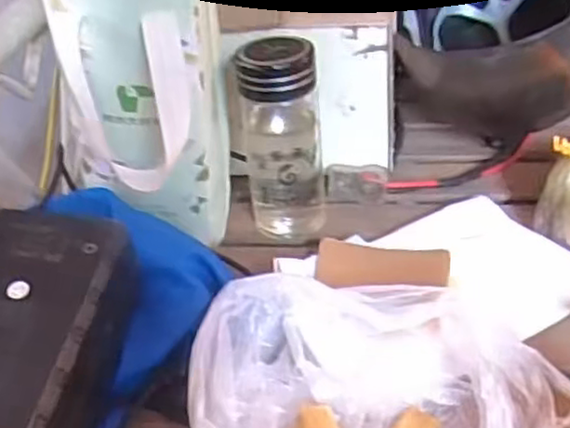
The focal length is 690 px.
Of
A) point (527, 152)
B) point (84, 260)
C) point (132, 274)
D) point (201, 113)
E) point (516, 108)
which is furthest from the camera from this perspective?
point (527, 152)

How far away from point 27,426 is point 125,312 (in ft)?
0.44

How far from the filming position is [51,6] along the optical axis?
19.16 inches

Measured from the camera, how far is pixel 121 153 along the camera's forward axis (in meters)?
0.56

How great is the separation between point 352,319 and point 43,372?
221 millimetres

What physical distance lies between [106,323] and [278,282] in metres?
0.12

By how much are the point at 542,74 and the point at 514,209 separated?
0.13 metres

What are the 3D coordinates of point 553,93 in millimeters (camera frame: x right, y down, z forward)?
(246, -110, 646)

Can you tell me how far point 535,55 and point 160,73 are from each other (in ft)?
1.03

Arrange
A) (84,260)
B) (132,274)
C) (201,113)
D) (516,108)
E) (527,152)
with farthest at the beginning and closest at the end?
(527,152) > (516,108) > (201,113) > (132,274) > (84,260)

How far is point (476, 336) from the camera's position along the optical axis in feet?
1.57

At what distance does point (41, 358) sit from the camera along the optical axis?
1.330 ft

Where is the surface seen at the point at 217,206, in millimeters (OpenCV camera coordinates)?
(-62, -7, 637)

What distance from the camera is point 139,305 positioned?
20.40 inches

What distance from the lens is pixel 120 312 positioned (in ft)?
1.61

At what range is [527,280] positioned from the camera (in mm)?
581

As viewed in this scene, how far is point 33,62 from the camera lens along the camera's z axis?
590mm

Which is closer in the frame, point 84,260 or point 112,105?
point 84,260

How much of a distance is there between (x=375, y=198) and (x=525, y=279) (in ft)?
0.53

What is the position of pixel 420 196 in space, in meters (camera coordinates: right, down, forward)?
(0.133, -0.017, 0.688)

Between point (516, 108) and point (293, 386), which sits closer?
point (293, 386)

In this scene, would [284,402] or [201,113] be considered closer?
[284,402]

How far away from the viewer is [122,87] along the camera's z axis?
1.701 ft
